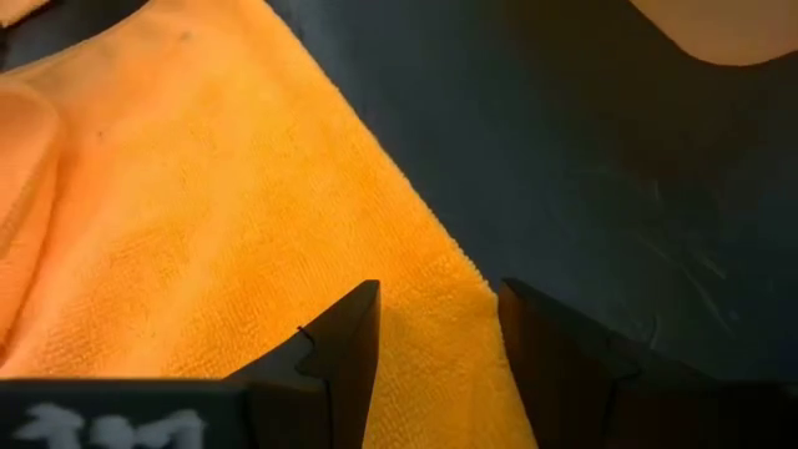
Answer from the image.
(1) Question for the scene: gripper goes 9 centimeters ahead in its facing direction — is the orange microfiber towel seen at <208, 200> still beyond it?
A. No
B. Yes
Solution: A. No
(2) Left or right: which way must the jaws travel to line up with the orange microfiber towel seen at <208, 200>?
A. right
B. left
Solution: B. left
